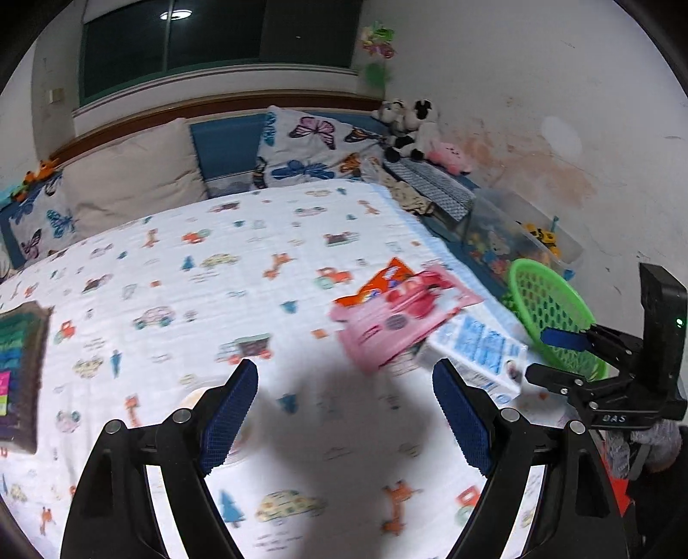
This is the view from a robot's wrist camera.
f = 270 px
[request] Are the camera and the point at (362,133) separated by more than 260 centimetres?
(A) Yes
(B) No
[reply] B
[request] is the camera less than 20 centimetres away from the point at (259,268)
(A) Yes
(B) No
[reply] B
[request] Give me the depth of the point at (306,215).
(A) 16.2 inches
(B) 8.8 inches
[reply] A
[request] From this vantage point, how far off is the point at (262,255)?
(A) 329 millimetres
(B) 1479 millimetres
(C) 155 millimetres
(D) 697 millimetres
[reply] A
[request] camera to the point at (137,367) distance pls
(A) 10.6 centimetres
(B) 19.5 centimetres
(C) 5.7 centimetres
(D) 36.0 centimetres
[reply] B
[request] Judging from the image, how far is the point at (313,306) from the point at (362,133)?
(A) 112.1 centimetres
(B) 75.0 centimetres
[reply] A
